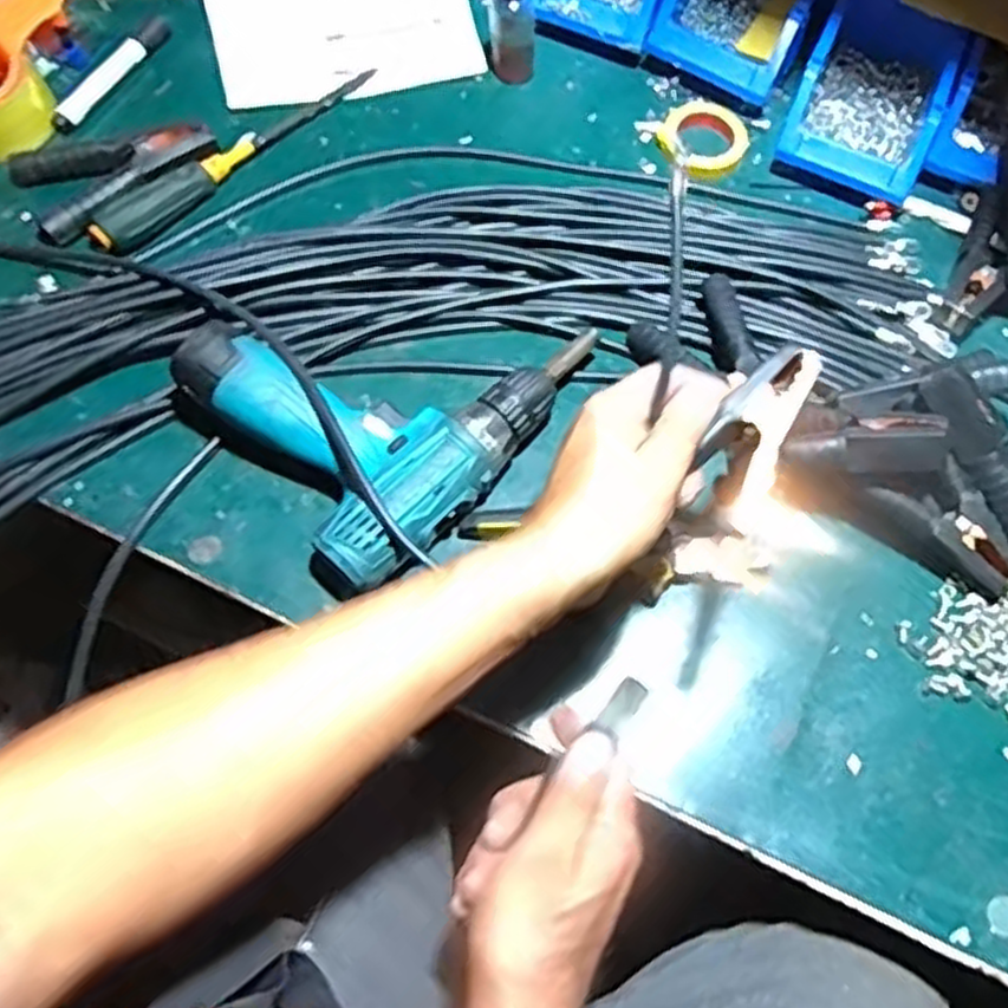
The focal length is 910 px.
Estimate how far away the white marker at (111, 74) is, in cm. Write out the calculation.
Edge pixels: (55, 125), (166, 20)
True size across the line of sight ≈ 12.2 cm
Size in pixels = sqrt((166 - 55)^2 + (125 - 20)^2) = 153 px
Depth = focal length * true size / size in pixels = 910 * 12.2 / 153 = 72.6 cm
